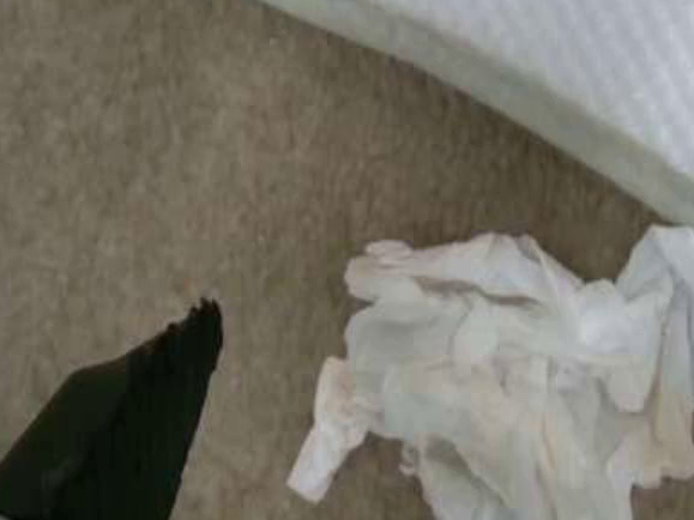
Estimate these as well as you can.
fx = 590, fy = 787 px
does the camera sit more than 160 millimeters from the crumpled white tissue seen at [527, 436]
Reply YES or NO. NO
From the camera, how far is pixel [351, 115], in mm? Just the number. 139
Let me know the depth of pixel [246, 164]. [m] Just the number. 0.147
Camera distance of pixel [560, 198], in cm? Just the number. 13.0
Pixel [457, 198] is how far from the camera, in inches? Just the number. 5.3
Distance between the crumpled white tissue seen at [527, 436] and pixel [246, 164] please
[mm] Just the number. 82
